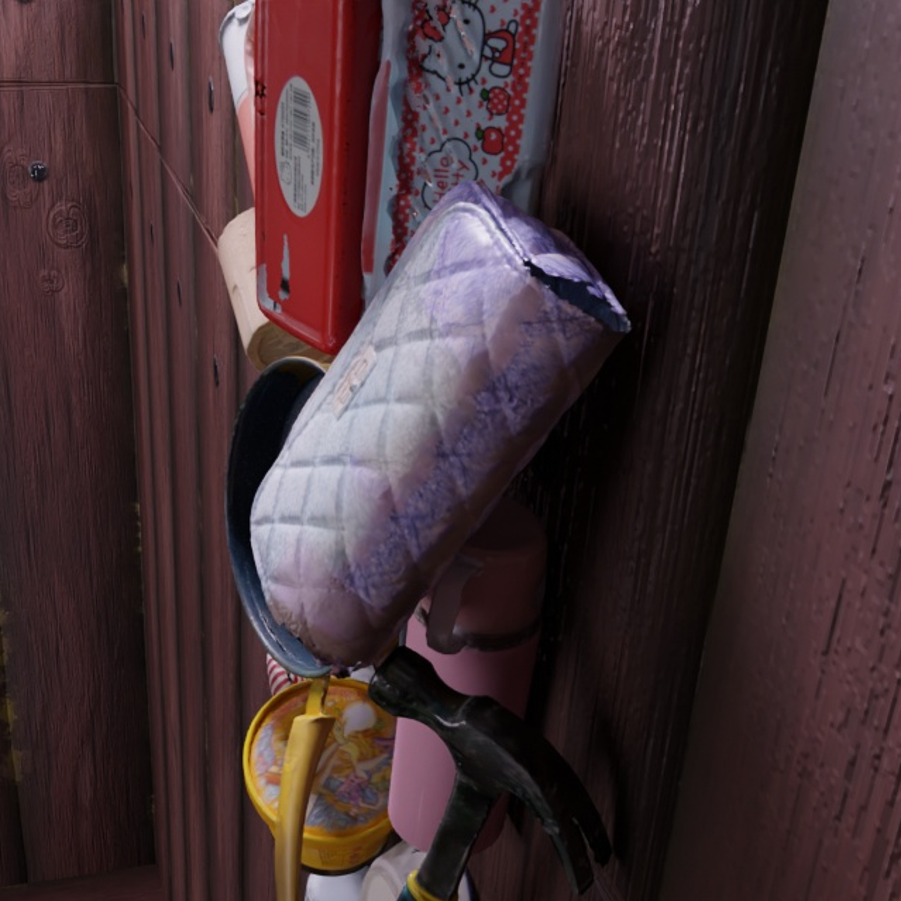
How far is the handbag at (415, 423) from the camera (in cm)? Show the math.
Edges: (563, 234), (274, 618)
Actual size across the line of sight ≈ 20.8 cm
Size in pixels = sqrt((563 - 274)^2 + (618 - 234)^2) = 481 px
Focal length ≈ 1290 px
Depth = focal length * actual size / size in pixels = 1290 * 20.8 / 481 = 55.8 cm
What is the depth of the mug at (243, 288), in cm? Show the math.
Edges: (244, 211), (323, 364)
Actual size across the line of sight ≈ 13.2 cm
Size in pixels = sqrt((323 - 244)^2 + (364 - 211)^2) = 172 px
Depth = focal length * actual size / size in pixels = 1290 * 13.2 / 172 = 99.0 cm
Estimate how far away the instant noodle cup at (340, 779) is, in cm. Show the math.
Edges: (333, 678), (333, 874)
Actual size across the line of sight ≈ 13.6 cm
Size in pixels = 874 - 678 = 196 px
Depth = focal length * actual size / size in pixels = 1290 * 13.6 / 196 = 89.5 cm
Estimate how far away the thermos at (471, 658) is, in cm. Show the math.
Edges: (513, 499), (417, 848)
Actual size across the line of sight ≈ 18.1 cm
Size in pixels = sqrt((513 - 417)^2 + (848 - 499)^2) = 362 px
Depth = focal length * actual size / size in pixels = 1290 * 18.1 / 362 = 64.5 cm
